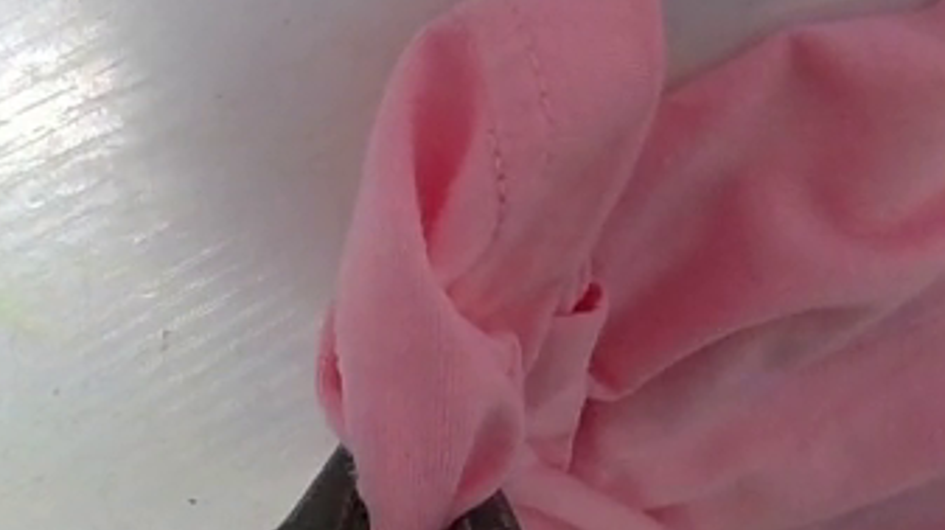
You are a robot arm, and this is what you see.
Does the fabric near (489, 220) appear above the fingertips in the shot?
yes
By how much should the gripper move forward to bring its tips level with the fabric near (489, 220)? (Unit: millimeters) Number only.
10
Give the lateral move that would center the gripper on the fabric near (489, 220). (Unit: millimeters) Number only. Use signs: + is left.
-8
